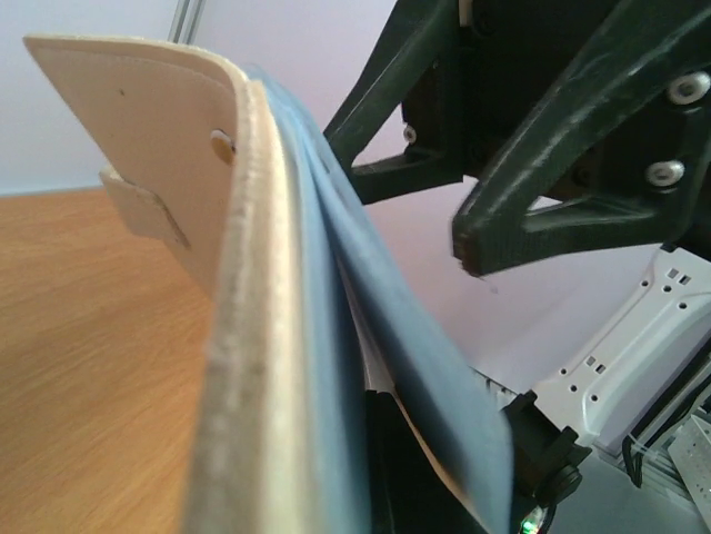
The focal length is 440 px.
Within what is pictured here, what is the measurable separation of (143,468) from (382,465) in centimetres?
37.1

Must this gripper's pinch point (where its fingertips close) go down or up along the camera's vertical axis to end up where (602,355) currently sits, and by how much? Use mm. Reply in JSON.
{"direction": "down", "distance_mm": 50}

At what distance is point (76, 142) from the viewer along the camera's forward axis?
0.699m

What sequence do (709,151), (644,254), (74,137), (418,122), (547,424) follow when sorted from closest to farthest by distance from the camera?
(709,151) < (418,122) < (547,424) < (644,254) < (74,137)

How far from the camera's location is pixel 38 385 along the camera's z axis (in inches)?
15.00

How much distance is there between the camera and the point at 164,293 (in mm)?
577

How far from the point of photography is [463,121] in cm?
16.0

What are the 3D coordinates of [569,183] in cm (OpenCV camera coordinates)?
(6.7, -2.5, 13.3)

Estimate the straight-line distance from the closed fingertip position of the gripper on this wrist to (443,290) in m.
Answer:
0.665

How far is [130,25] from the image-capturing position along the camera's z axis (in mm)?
679

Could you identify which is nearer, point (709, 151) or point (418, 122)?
point (709, 151)

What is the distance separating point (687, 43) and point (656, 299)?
36.8 centimetres

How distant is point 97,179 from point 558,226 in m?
0.858

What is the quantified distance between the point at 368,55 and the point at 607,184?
652 millimetres

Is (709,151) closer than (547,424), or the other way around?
(709,151)

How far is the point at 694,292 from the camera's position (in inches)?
14.41

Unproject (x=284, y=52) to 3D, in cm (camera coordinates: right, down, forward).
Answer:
(-11.3, -35.5, 72.9)

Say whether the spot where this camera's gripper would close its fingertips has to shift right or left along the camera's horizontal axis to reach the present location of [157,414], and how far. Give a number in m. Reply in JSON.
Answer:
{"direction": "left", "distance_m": 0.185}

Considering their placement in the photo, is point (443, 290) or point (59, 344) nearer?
point (59, 344)

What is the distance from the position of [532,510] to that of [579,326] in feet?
1.167

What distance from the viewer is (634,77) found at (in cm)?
8.5

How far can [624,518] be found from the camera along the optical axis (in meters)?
0.577

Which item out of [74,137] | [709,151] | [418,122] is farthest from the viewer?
[74,137]

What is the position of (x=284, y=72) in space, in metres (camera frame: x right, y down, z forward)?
(-0.114, -0.324, 0.736)

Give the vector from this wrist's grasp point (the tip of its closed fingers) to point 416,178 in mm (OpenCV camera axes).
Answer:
(22, -64, 59)

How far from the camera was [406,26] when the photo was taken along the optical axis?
132 mm

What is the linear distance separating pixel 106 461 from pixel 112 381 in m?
0.090
